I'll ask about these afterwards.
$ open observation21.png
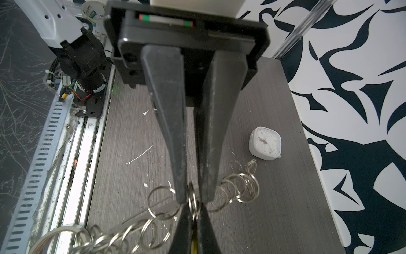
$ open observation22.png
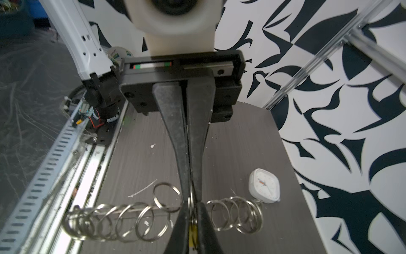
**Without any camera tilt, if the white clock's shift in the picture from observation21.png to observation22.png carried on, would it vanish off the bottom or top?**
bottom

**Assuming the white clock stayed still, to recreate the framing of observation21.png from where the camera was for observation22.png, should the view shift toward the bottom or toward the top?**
toward the bottom

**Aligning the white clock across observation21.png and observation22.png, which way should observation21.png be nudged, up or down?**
down

